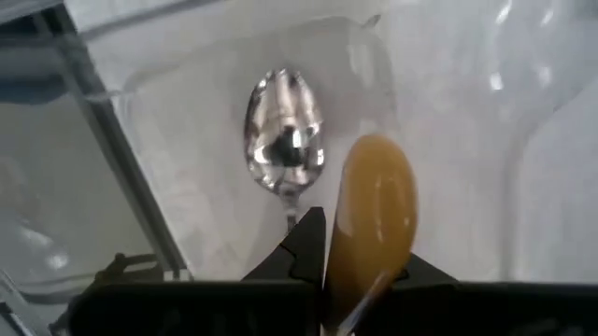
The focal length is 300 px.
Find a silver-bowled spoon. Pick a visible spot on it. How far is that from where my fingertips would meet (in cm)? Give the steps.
Where the fingertips would meet: pixel (331, 221), depth: about 10.9 cm
Silver-bowled spoon: pixel (283, 117), depth: about 15.0 cm
Ahead = object depth - fingertip depth = 15.0 - 10.9 = 4.1 cm
Right of the fingertips: about -2.0 cm
Down from the fingertips: about -4.5 cm
Total distance = sqrt(ahead^2 + right^2 + down^2) = sqrt(4.1^2 + (-2.0)^2 + (-4.5)^2) = 6.4 cm
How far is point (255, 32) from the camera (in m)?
0.150
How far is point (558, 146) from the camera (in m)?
0.165
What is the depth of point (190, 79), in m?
0.160
